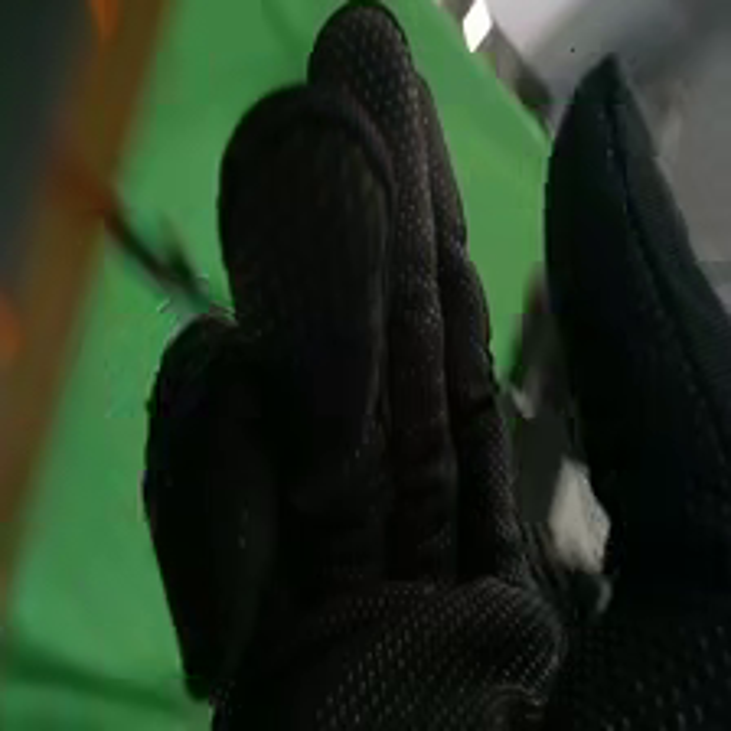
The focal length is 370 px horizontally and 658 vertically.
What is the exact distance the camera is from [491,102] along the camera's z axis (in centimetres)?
131.3

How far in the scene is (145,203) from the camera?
1029 mm

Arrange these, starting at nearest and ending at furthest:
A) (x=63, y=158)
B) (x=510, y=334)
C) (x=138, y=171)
(x=63, y=158)
(x=138, y=171)
(x=510, y=334)

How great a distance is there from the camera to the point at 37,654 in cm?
112.9

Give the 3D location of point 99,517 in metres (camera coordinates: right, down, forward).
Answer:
(-0.849, 0.274, 1.151)

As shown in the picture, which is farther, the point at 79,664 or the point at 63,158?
the point at 79,664

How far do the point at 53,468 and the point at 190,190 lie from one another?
632mm

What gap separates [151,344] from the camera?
3.722ft

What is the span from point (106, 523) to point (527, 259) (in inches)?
62.41

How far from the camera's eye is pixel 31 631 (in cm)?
112.2

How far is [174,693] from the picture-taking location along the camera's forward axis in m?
1.221

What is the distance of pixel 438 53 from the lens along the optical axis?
1.239m

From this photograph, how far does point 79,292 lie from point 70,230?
0.182 feet

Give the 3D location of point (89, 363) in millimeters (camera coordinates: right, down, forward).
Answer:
(-838, 2, 1096)

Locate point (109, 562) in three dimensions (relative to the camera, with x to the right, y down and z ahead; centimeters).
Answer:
(-83.2, 36.1, 117.0)

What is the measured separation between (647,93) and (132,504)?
3.425 meters

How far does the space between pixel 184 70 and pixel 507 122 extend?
108.3 cm

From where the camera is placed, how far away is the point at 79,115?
0.265 metres

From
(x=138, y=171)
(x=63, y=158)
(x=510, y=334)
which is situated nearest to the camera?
(x=63, y=158)

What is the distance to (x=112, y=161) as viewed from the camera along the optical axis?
12.68 inches

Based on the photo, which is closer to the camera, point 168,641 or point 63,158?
point 63,158

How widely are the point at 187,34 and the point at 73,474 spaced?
82.4 cm

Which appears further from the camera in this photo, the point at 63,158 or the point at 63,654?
the point at 63,654
